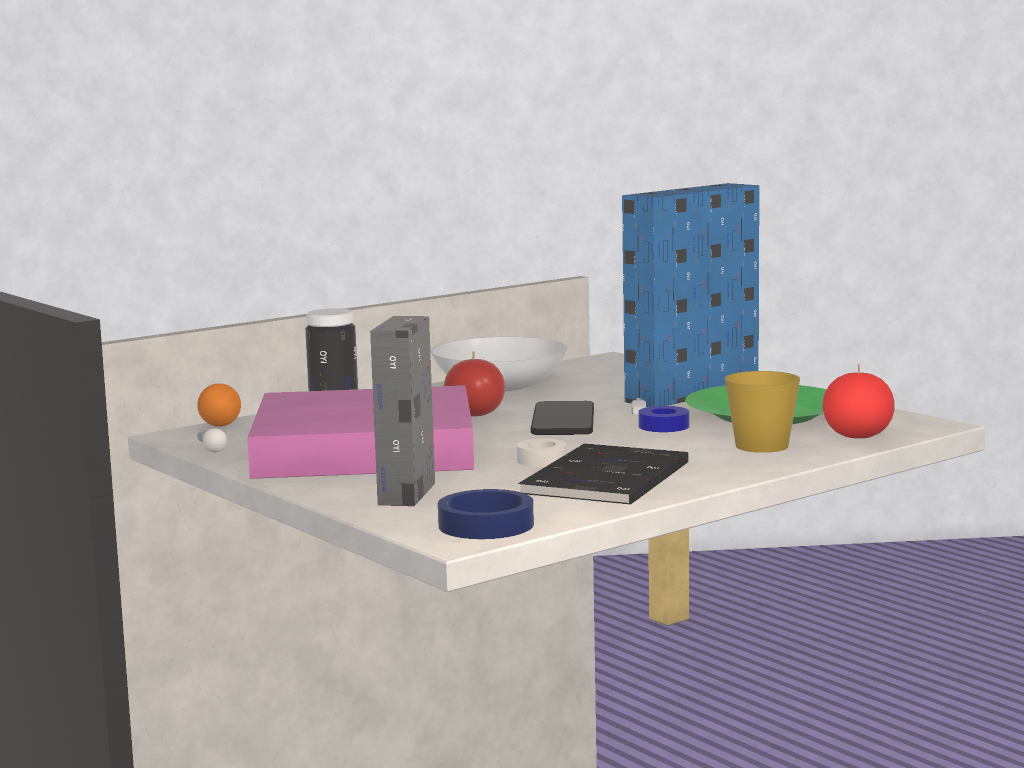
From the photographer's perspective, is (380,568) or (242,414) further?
(380,568)

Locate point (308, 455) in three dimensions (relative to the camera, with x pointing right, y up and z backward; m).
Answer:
(-0.225, -0.079, -1.885)

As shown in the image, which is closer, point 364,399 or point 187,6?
point 364,399

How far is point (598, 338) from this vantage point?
441.3 centimetres

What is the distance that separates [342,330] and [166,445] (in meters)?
0.275

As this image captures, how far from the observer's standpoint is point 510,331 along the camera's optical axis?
2.530 m

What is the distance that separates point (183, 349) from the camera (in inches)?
86.90

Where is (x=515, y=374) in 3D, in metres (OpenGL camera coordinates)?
(0.005, 0.013, -2.260)

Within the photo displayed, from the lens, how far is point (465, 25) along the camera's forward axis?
4228 millimetres

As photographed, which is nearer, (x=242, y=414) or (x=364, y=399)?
(x=364, y=399)

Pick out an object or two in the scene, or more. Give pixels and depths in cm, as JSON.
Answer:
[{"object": "phone", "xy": [563, 418], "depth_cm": 210.1}]

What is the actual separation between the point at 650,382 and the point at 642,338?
5.7 cm

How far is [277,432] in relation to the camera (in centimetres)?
189.5

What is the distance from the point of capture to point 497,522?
5.378ft

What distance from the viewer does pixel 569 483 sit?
1.790 metres

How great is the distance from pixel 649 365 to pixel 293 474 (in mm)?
520

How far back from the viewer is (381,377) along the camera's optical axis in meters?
1.738

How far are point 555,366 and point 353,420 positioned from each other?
1.432 feet
